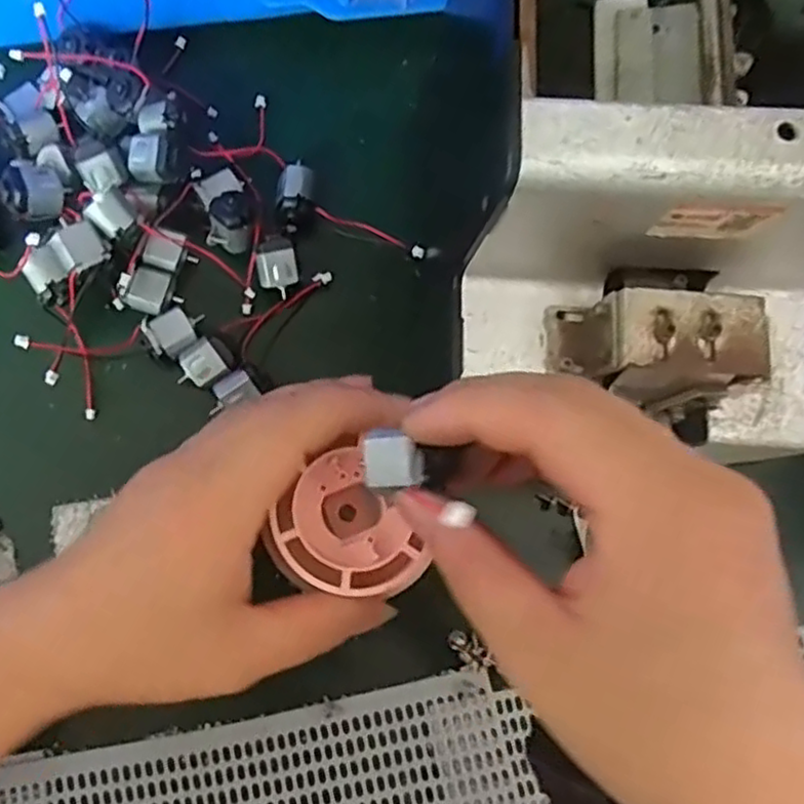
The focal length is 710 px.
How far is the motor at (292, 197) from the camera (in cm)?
32.3
